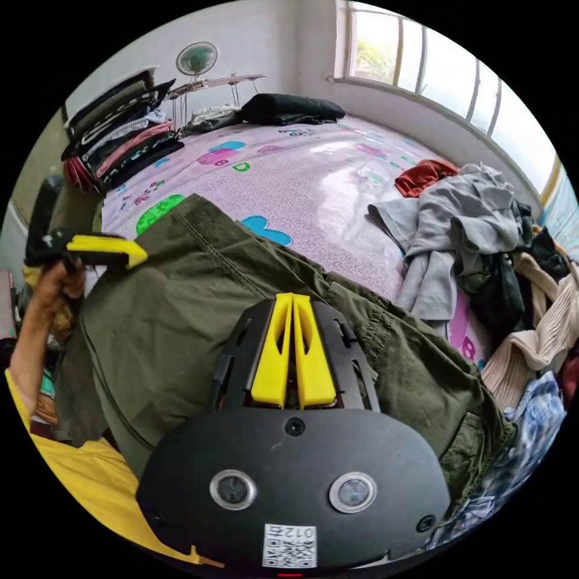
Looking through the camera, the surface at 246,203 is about 0.335 m away.
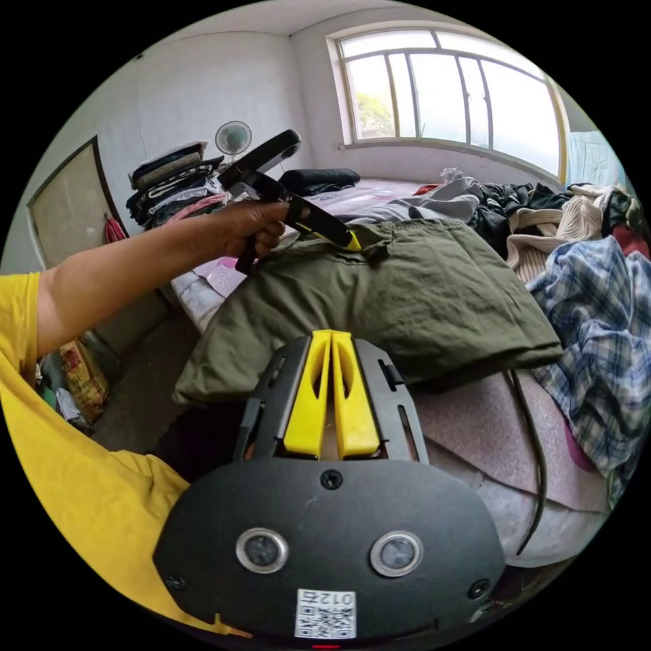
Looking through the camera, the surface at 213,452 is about 0.352 m away.
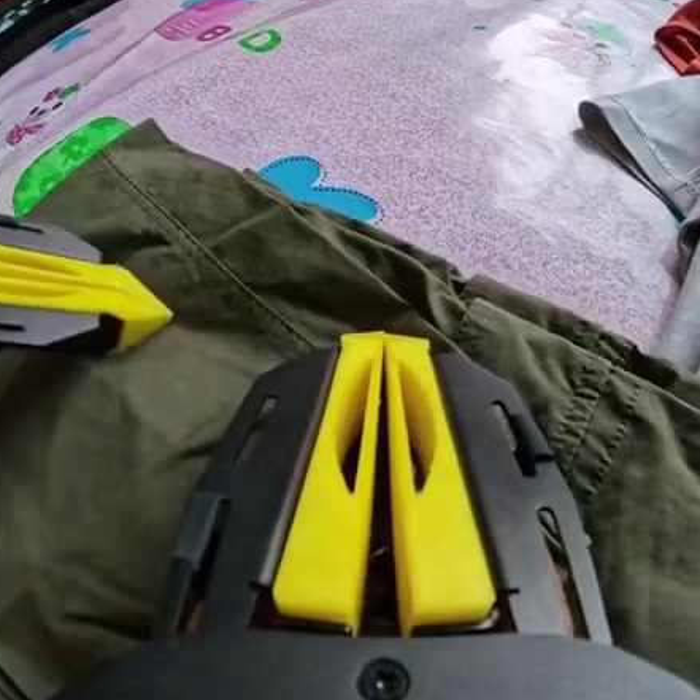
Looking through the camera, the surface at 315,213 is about 0.254 m away.
